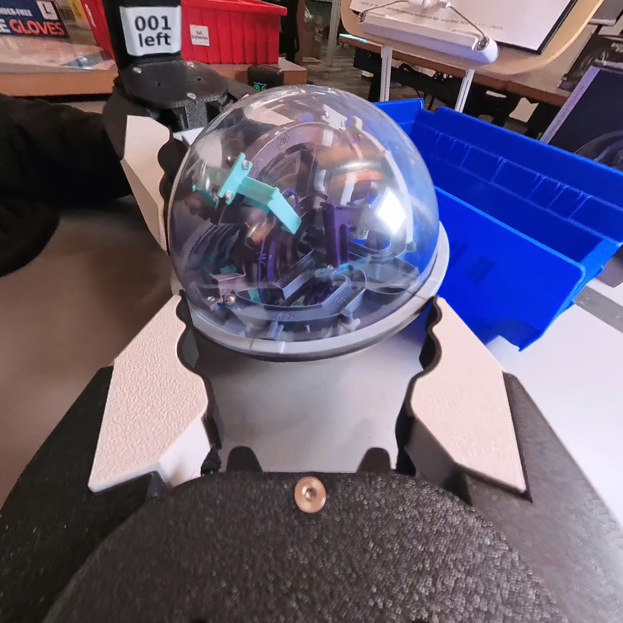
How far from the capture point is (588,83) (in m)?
0.27

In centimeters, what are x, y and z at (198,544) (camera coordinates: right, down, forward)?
(-1.9, 3.9, 4.3)

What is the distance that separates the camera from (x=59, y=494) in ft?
0.17

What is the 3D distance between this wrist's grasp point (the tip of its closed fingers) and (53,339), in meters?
0.20

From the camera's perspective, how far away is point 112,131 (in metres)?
0.16

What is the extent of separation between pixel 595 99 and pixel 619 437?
1.069 ft

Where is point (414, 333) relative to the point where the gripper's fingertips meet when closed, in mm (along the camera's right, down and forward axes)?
(92, 34, 80)

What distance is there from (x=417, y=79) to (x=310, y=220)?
2094 mm

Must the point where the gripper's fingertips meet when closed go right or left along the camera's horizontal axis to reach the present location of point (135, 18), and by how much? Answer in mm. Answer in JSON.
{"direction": "left", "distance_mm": 113}

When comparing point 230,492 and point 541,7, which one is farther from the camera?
point 541,7

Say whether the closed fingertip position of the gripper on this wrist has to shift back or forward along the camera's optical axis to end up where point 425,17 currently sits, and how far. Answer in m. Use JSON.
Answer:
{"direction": "forward", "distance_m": 0.187}

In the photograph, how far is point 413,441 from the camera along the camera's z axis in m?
0.07

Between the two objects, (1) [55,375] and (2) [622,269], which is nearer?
(1) [55,375]

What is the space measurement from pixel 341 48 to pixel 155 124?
6.79 metres

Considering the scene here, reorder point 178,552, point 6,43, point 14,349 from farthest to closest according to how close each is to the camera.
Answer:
point 6,43 > point 14,349 > point 178,552

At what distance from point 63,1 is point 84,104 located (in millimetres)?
556

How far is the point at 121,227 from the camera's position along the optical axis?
0.28m

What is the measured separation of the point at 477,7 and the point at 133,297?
19.44 inches

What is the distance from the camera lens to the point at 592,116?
0.900ft

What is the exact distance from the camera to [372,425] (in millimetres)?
180

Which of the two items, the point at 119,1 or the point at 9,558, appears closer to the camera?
the point at 9,558

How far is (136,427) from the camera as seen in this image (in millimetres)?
65

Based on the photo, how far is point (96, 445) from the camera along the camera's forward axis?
6.1 cm

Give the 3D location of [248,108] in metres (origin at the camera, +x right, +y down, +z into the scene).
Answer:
(-0.028, -0.090, 0.116)

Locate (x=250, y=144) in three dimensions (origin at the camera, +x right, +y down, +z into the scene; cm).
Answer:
(-2.6, -7.1, 11.1)

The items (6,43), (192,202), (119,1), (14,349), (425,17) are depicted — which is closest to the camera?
(192,202)

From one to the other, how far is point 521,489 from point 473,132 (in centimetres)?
41.0
